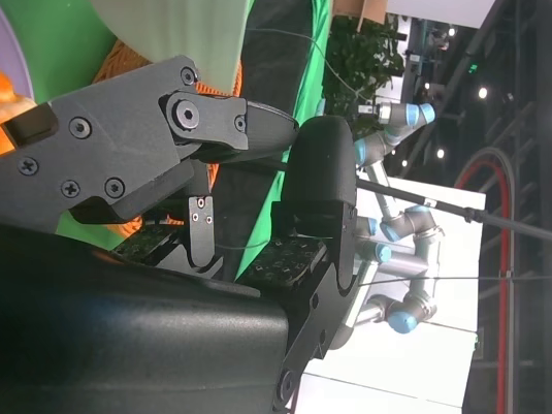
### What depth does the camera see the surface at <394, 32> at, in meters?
4.518

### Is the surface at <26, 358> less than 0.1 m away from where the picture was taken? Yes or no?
Yes

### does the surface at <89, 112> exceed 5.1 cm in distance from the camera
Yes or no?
Yes

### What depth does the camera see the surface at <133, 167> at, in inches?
4.4

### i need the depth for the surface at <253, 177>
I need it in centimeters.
107.5

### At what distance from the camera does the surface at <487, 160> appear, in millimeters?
5091

